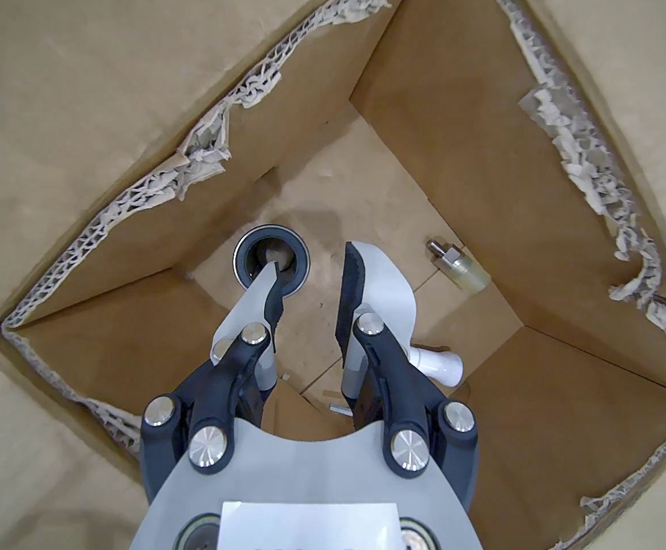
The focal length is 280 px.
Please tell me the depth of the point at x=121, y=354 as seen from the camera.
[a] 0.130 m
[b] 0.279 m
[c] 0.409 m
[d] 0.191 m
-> [a] 0.130 m
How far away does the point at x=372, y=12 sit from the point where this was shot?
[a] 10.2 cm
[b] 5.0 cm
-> [a] 10.2 cm
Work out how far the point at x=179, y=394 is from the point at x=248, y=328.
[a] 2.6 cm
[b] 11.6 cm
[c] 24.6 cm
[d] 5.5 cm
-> [a] 2.6 cm
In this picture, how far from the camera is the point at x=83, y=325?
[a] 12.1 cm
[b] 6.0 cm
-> [a] 12.1 cm
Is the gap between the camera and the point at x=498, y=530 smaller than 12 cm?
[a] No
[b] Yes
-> [a] No
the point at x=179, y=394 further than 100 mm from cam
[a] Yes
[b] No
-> [b] No
